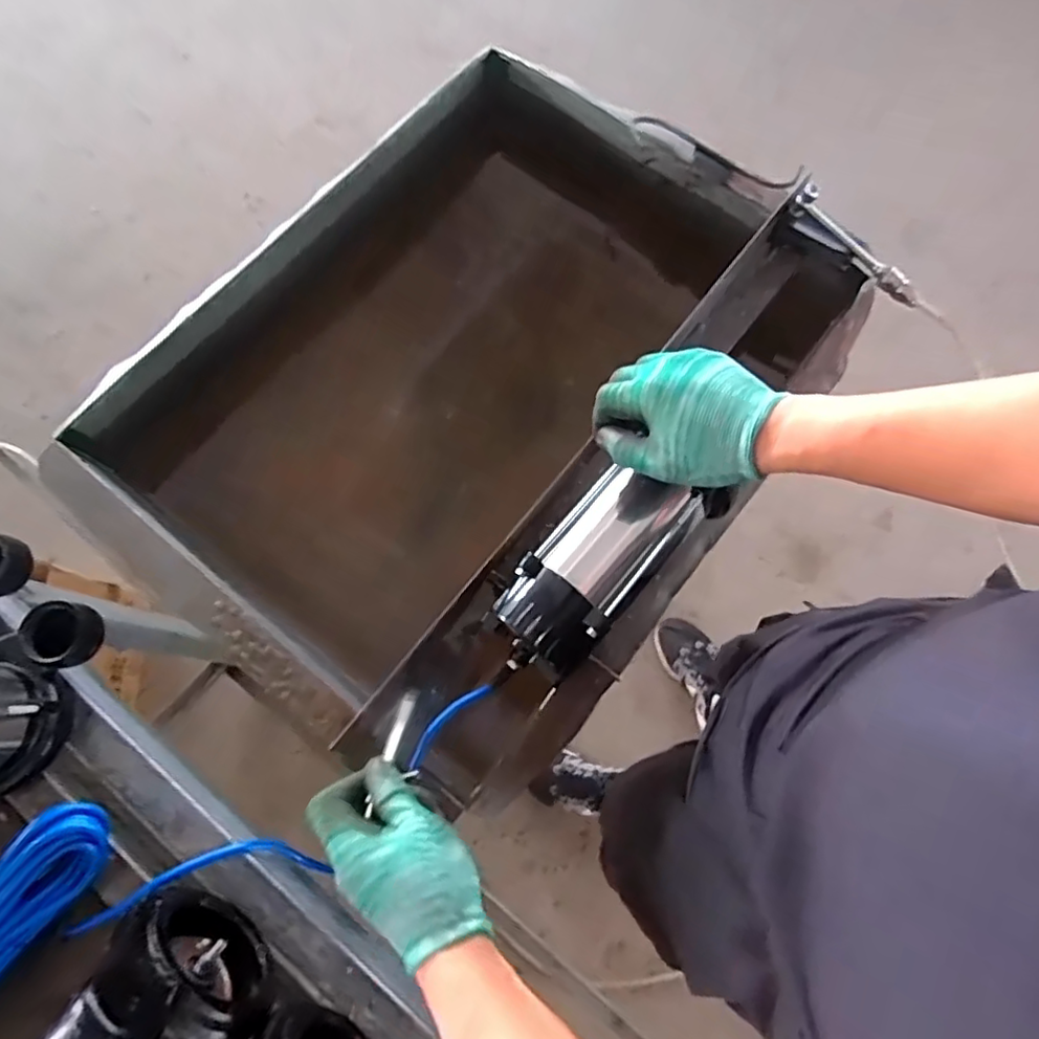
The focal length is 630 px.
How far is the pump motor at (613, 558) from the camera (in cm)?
54.9
